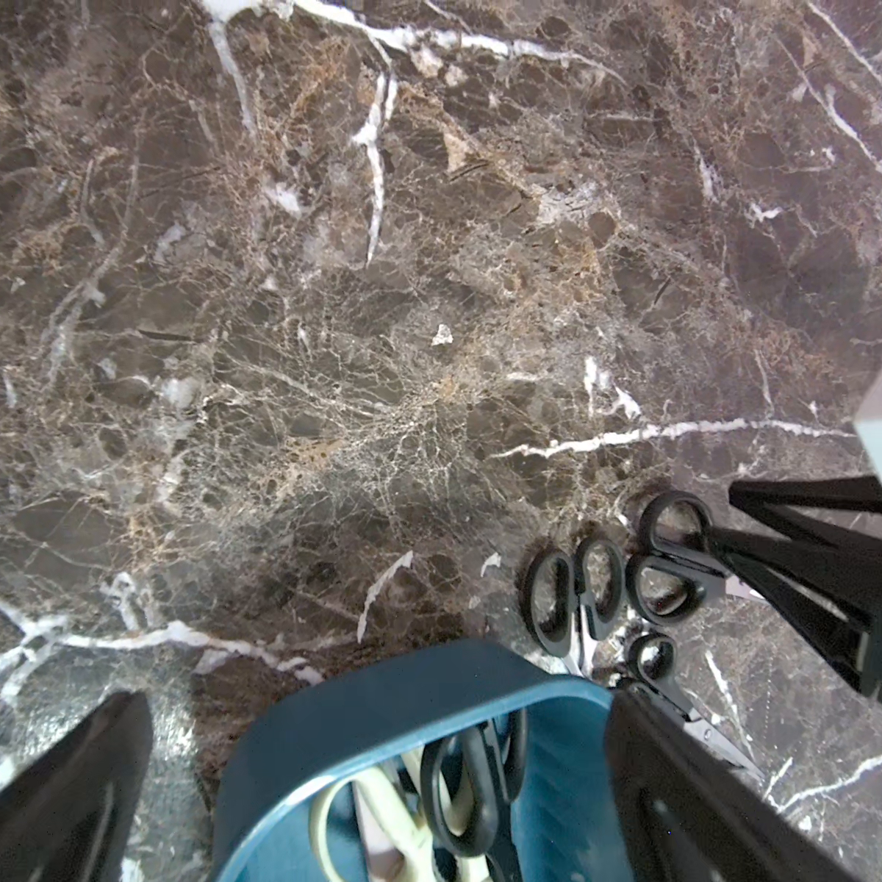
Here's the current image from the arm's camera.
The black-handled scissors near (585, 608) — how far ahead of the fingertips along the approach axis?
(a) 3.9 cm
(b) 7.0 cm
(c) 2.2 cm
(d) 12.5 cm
d
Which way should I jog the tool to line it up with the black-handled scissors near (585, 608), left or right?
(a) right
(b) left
a
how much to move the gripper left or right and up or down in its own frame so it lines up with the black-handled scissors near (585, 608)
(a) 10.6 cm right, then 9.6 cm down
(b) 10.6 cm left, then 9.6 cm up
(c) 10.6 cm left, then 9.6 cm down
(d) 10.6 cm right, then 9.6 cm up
a
